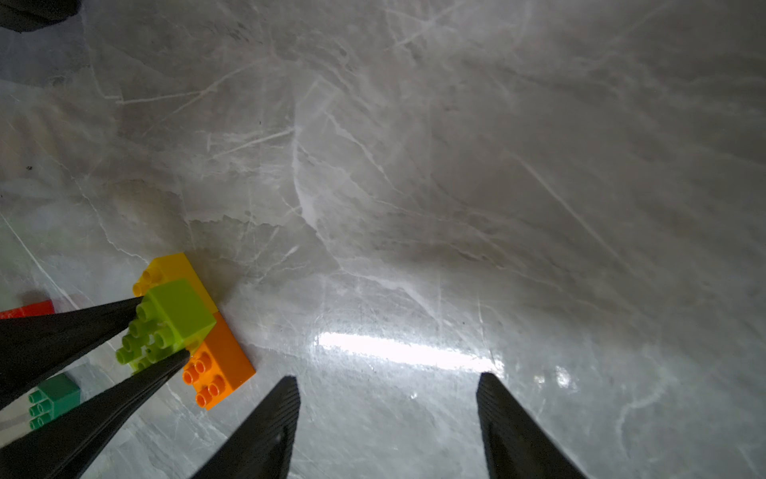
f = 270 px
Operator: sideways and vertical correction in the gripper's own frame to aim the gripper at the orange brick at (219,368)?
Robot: Left by 103mm, down by 56mm.
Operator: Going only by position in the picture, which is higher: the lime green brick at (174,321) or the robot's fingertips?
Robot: The lime green brick at (174,321).
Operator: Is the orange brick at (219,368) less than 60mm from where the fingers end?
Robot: Nope.
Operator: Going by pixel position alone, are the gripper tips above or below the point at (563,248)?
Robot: Below.
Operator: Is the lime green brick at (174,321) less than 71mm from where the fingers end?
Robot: Nope.
